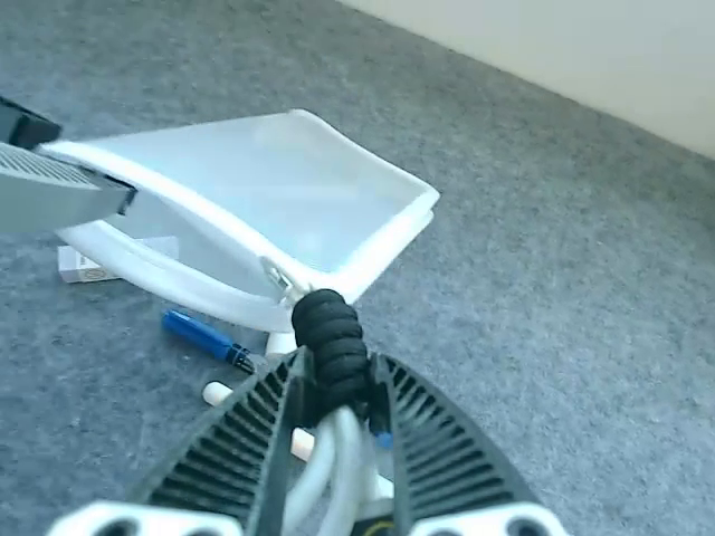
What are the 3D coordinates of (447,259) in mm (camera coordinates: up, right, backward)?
(6, 53, -346)

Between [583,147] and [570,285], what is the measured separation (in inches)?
6.15

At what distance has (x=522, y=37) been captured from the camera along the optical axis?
0.467 meters

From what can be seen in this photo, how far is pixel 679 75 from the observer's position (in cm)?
44.8

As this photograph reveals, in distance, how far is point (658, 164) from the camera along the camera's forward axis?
0.459 m

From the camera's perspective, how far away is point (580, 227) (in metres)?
0.392

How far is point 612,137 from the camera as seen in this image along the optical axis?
0.465 meters

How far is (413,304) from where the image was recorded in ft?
1.051

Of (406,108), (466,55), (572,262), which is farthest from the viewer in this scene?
(466,55)

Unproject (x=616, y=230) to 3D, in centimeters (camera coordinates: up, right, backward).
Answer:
(3.0, 19.4, -39.9)

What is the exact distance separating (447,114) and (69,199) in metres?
0.330

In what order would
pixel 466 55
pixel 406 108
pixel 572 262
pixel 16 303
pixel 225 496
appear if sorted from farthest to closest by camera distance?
pixel 466 55
pixel 406 108
pixel 572 262
pixel 16 303
pixel 225 496

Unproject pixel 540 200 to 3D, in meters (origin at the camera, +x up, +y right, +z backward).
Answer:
(0.054, 0.134, -0.398)

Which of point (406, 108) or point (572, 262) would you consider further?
point (406, 108)

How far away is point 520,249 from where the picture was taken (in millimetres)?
366

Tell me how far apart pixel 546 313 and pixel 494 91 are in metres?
0.230

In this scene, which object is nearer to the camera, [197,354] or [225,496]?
[225,496]

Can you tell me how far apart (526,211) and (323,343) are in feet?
0.993

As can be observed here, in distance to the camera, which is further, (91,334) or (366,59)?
(366,59)

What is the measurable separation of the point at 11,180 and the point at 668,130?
1.745 ft

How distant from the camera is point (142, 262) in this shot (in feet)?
0.582

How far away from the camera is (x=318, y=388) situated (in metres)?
0.120

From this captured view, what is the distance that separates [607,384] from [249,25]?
1.305 feet
